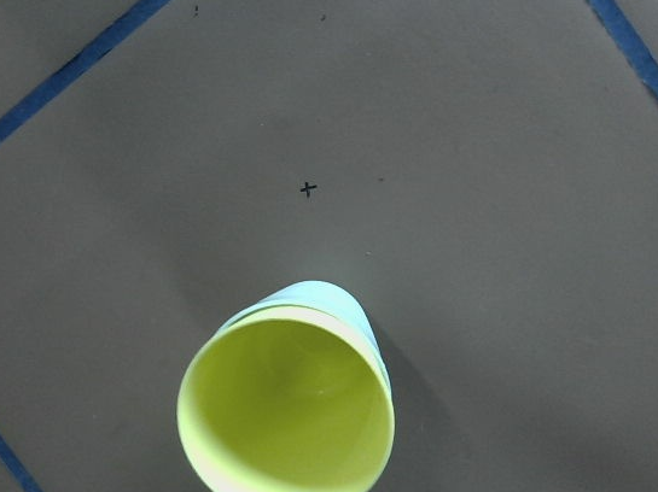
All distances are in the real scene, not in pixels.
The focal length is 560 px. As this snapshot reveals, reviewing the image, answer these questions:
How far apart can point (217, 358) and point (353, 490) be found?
0.074m

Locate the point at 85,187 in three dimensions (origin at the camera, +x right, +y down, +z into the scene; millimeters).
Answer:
(-131, -31, 296)

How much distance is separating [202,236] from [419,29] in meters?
0.152

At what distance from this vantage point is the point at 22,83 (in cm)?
29.0

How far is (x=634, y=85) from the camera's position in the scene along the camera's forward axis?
0.875 ft

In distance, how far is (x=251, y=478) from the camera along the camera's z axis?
0.213 meters

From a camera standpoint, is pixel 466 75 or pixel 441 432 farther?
pixel 441 432

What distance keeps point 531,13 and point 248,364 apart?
0.216 meters

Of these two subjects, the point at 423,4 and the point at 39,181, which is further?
the point at 39,181

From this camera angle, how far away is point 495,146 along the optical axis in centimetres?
27.6

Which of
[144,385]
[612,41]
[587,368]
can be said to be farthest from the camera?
[144,385]

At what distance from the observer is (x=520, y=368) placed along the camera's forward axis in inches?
11.51

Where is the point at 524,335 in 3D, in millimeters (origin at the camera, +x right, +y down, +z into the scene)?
(100, 46, 290)

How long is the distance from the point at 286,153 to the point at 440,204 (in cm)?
8.2

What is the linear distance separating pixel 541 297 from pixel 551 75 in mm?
110

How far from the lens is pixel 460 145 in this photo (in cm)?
27.7

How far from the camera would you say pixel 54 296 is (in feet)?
1.007

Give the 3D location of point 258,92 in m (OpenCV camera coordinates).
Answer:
(-0.036, -0.078, 0.281)

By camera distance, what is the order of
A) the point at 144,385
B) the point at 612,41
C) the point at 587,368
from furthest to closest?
the point at 144,385 > the point at 587,368 > the point at 612,41

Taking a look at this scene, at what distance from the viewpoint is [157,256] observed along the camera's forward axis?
29.9cm

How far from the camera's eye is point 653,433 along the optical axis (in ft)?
0.958

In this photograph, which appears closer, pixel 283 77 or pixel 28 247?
pixel 283 77

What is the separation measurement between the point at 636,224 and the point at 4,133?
33.0 cm
